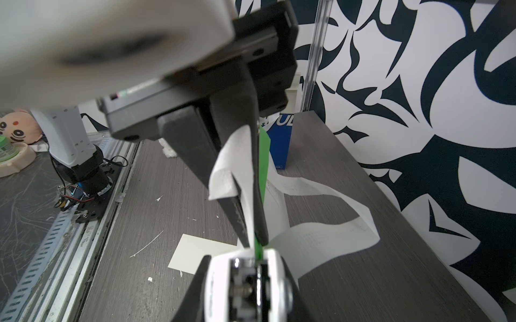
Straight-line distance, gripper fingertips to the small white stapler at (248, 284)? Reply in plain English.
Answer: It's 2.5 cm.
